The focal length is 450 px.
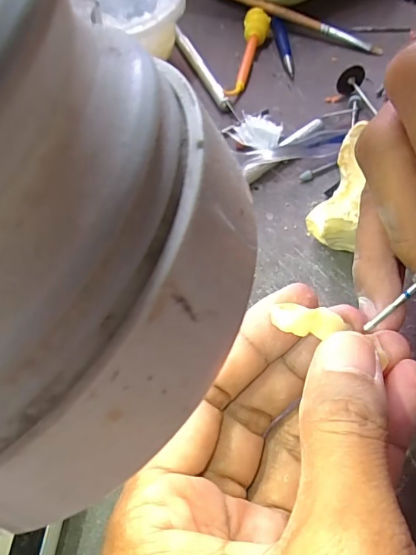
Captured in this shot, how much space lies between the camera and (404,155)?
0.12m

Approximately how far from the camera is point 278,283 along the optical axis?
0.628 ft

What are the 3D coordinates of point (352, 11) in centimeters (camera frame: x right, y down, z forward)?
(11.0, -19.3, 34.5)

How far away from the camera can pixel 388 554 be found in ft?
0.22

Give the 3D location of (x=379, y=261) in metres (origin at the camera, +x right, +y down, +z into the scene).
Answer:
(0.053, -0.004, 0.134)

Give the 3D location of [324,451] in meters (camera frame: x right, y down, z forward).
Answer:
(0.024, 0.036, 0.087)

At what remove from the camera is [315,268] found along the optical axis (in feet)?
0.64

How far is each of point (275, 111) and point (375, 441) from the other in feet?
0.74

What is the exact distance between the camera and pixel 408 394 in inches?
4.49

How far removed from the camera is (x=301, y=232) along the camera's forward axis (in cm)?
20.9

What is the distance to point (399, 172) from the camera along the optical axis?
0.402 feet

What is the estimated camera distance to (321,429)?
0.301ft

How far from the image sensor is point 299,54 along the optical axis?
0.32 meters
